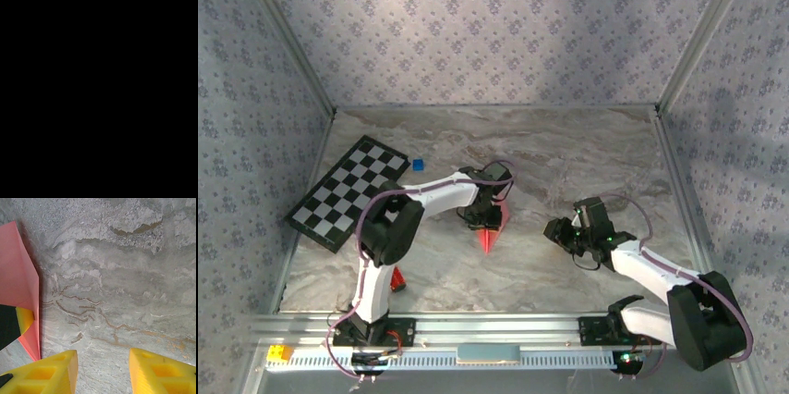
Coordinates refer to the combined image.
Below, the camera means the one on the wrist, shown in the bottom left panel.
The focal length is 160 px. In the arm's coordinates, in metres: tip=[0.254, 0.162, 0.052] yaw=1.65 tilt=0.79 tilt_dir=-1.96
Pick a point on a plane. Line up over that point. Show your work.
Plane: pixel (3, 267)
Spot straight below the gripper: (136, 337)
Error right in the image ≈ -0.215 m
Error up in the image ≈ 0.064 m
Image right, in the arm's axes = (cos(yaw), sin(yaw)) = (cos(1.65), sin(1.65)) = (-0.079, 0.997)
Image up, in the arm's axes = (-sin(yaw), cos(yaw)) = (-0.997, -0.079)
Move = error right · image right + error up · image up = -0.215 · (-0.079, 0.997) + 0.064 · (-0.997, -0.079) = (-0.047, -0.219) m
Target = tip + move = (0.254, 0.162) + (-0.047, -0.219) = (0.207, -0.057) m
Length of the move = √((-0.047)² + (-0.219)²) = 0.224 m
Lined up before moving (within 0.02 m)? 0.224 ≥ 0.02, so no
